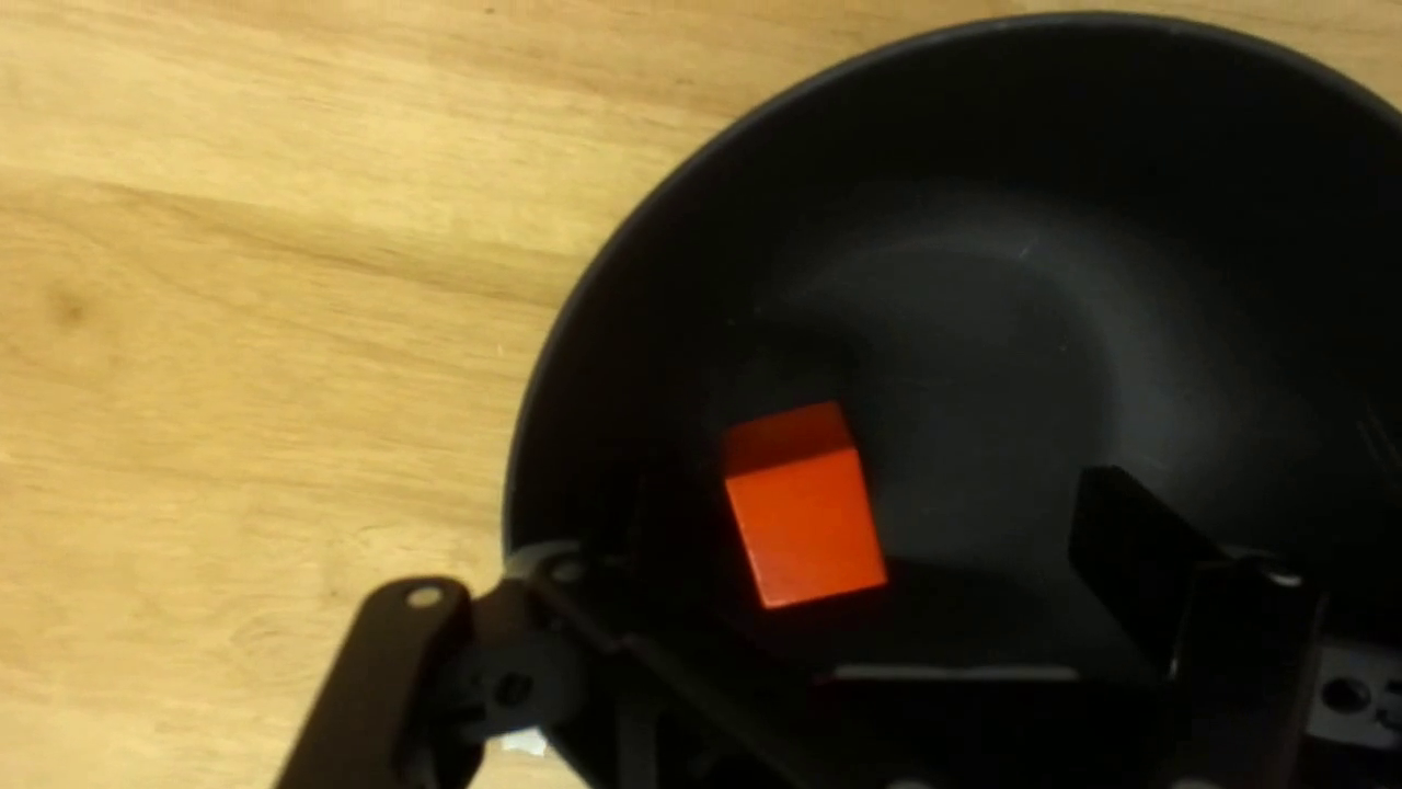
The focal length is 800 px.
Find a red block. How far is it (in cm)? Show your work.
Location: (808, 525)
Edges: (778, 413), (822, 598)
Span in pixels = √((822 - 778)² + (598 - 413)²) = 190 px
Actual span ≈ 4.3 cm
Depth = focal length · actual span / span in pixels = 800 · 4.3 / 190 = 18.1 cm
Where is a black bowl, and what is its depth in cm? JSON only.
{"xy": [953, 328], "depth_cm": 18.6}
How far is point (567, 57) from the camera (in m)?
0.174
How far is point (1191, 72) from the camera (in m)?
0.117
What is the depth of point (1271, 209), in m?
0.141
